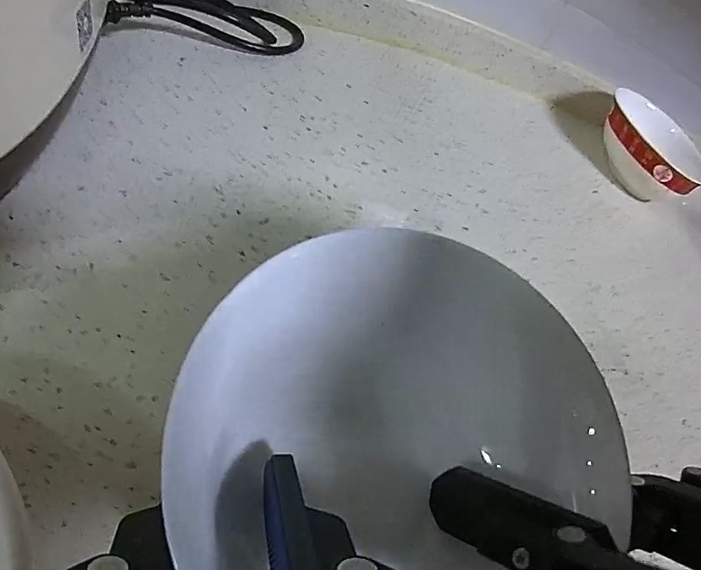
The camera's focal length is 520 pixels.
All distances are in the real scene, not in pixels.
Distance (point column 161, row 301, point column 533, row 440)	145 millimeters
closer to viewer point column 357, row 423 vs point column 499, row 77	point column 357, row 423
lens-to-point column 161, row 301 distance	196 millimeters
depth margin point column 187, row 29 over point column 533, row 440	188 millimeters
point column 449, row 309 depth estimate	135 millimeters
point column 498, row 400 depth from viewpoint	137 millimeters
